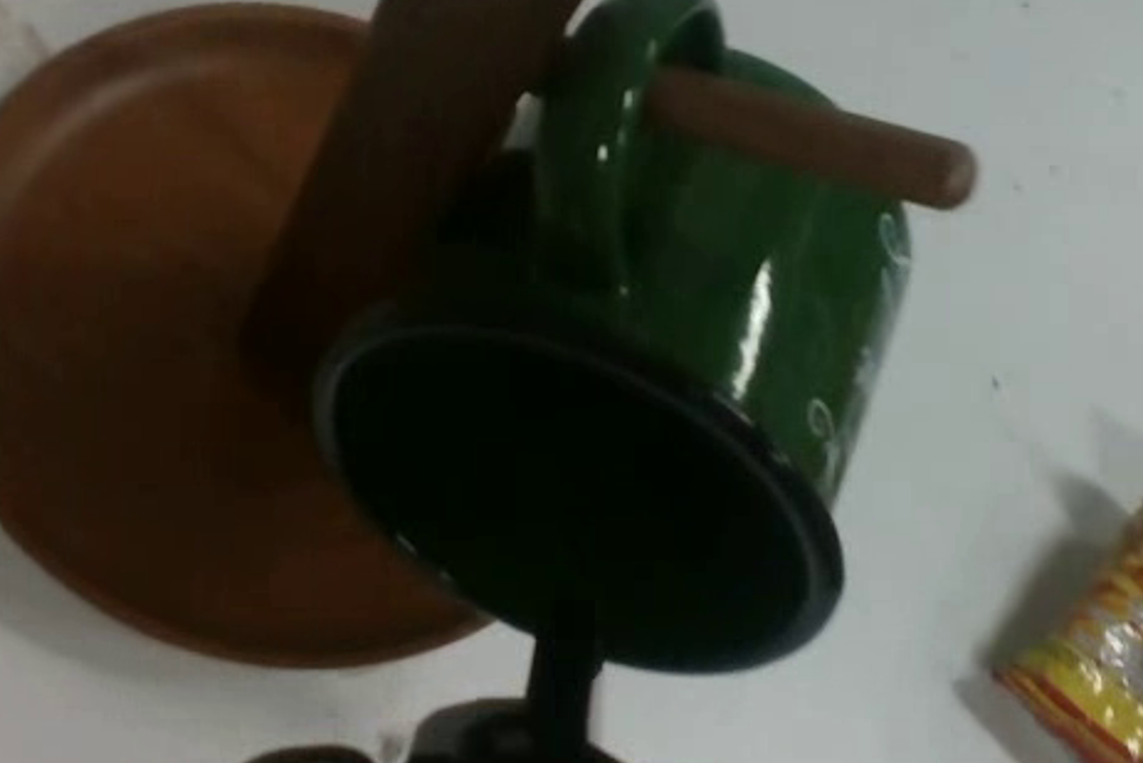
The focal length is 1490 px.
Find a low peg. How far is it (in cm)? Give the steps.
Location: (835, 144)
Edges: (651, 93), (975, 182)
Span in the image = sqrt((975 - 651)^2 + (182 - 93)^2) = 336 px
True span ≈ 4.6 cm
Distance from the camera = focal length * true span / span in the image = 1490 * 4.6 / 336 = 20.4 cm
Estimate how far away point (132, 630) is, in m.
0.298
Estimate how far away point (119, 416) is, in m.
0.301
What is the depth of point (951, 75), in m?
0.447
